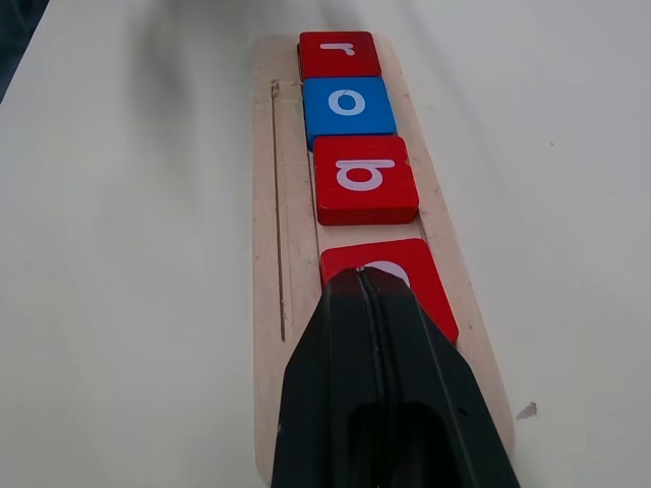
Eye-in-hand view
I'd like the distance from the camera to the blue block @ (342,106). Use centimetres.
14.8
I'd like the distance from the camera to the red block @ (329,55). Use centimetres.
16.3
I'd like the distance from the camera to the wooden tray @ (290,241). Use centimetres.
12.4
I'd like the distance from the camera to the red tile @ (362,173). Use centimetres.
13.2
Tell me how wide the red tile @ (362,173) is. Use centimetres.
3.2
